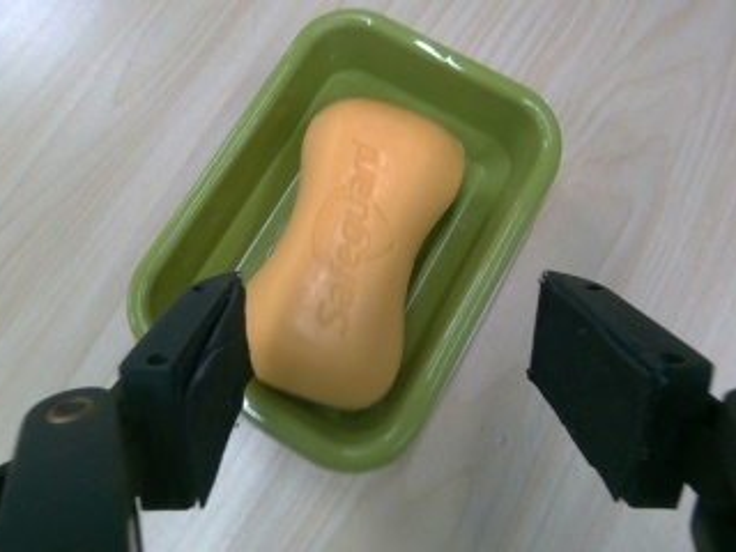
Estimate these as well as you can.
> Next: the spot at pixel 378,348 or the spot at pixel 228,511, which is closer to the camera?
the spot at pixel 378,348
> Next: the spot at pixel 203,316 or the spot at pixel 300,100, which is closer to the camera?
the spot at pixel 203,316
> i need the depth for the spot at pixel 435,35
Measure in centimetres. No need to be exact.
~20 cm
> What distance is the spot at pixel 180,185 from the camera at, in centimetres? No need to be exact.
~18 cm
